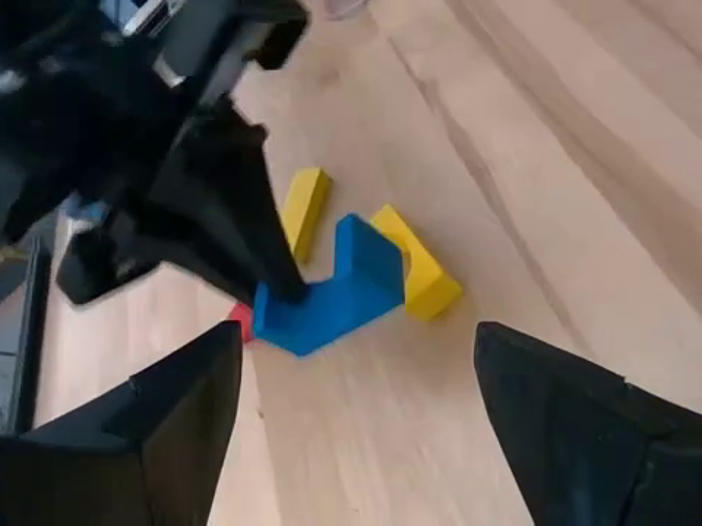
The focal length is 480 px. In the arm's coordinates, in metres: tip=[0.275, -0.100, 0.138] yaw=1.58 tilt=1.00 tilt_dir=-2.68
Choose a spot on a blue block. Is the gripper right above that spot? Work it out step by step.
Blue block: at (334, 294)
Going straight down, the gripper lands at: (518, 440)
Gap right in the image ~ -0.041 m
Gap up in the image ~ 0.047 m
Image right, in the arm's axes = (cos(yaw), sin(yaw)) = (cos(1.58), sin(1.58)) = (-0.009, 1.000)
Image up, in the arm's axes = (-sin(yaw), cos(yaw)) = (-1.000, -0.009)
Move = gap right * image right + gap up * image up = -0.041 * (-0.009, 1.000) + 0.047 * (-1.000, -0.009) = (-0.047, -0.041) m
Goal = tip + move = (0.275, -0.100) + (-0.047, -0.041) = (0.228, -0.141) m
Length of the move = sqrt((-0.047)**2 + (-0.041)**2) = 0.062 m
Lined up (within 0.02 m)? 0.062 >= 0.02, so no
